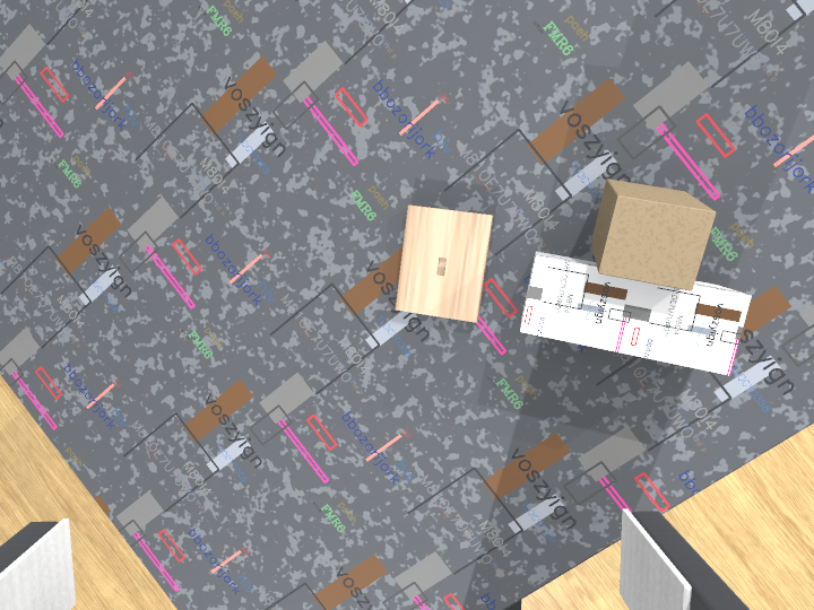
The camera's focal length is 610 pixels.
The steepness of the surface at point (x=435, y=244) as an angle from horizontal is 0°.
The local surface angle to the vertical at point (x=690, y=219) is 79°.
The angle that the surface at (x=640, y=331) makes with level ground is 0°.
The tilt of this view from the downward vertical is 14°.
